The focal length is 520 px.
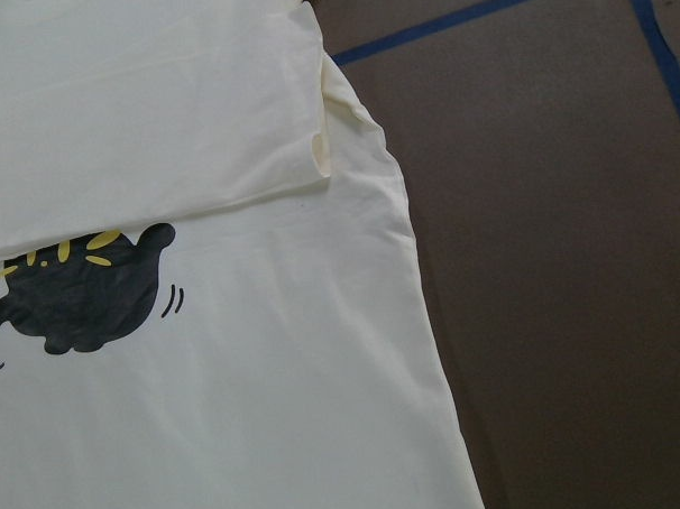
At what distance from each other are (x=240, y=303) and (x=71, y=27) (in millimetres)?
295

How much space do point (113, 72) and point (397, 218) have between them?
0.855ft

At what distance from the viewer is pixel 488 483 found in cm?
25.5

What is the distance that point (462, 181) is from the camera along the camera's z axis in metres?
0.295

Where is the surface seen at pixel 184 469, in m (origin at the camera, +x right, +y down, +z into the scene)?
(-0.090, 0.124, 0.301)

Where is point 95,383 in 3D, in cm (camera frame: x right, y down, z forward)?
(-15.6, 8.3, 33.3)

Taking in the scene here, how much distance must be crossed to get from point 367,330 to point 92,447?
189 millimetres

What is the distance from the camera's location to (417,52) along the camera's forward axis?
32.5 centimetres

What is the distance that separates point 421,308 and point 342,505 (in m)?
0.110

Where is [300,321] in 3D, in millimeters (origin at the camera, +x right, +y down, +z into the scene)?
(-23, 39, 301)

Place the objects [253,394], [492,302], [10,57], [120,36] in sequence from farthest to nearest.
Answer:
[10,57] > [120,36] > [253,394] > [492,302]

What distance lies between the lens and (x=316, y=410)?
28.5 cm

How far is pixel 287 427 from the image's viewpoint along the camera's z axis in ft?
0.944

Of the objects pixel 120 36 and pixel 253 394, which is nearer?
pixel 253 394

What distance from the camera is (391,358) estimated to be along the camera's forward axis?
0.279m

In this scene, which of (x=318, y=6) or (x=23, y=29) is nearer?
(x=318, y=6)

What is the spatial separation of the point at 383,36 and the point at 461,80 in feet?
0.207

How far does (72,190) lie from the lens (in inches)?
14.92

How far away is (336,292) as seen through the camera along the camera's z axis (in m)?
0.299

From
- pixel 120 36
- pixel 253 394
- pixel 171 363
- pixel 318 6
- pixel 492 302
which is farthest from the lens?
pixel 120 36

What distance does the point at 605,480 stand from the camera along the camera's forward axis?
0.240 m

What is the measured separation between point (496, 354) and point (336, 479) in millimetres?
106

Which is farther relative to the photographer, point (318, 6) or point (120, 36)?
point (120, 36)
